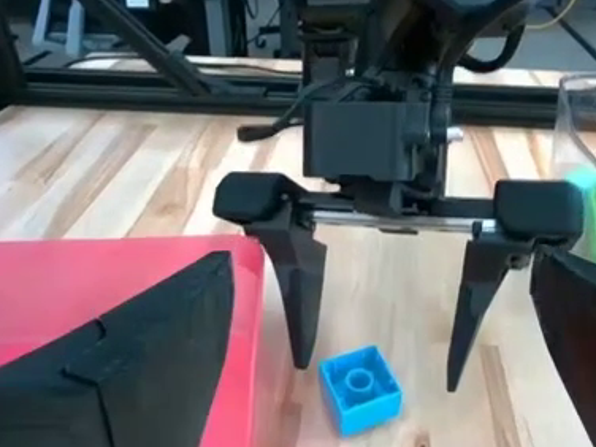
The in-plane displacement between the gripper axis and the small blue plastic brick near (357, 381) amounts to 5 millimeters left and 129 millimeters down.
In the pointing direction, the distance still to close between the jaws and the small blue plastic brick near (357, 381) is 117 millimeters.
